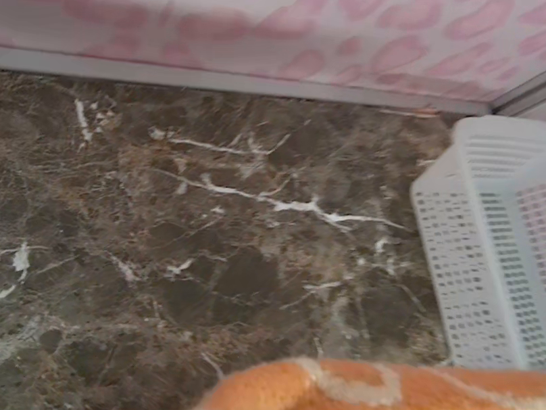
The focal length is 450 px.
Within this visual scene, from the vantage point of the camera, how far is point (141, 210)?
1.334 ft

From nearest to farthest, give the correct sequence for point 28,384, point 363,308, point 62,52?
point 28,384 < point 62,52 < point 363,308

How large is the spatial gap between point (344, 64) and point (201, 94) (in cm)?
19.9

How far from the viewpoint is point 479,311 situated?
501mm

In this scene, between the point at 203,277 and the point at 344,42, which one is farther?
the point at 344,42

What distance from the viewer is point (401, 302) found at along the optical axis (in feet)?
1.78

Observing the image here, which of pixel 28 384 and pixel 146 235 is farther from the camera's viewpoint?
pixel 146 235

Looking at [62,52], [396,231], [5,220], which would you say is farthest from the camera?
[396,231]

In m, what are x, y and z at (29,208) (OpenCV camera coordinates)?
(-0.203, 0.002, 0.355)

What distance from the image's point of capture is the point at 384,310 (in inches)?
20.70

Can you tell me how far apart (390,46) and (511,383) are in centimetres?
48.4

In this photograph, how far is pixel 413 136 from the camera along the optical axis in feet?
2.10

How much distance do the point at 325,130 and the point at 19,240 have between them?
1.167 feet

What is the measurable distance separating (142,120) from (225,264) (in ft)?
0.51

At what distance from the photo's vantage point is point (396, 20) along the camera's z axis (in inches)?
20.19

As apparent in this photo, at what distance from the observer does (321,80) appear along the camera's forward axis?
1.950 feet

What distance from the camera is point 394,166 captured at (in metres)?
0.60

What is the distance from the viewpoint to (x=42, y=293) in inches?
13.51

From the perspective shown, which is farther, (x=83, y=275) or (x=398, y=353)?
(x=398, y=353)

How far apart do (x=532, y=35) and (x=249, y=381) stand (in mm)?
653

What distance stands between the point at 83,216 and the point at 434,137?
488 millimetres

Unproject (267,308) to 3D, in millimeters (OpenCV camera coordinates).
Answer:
(-9, 94, 448)

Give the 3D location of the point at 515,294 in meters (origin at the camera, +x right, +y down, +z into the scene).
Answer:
(0.312, 0.109, 0.647)
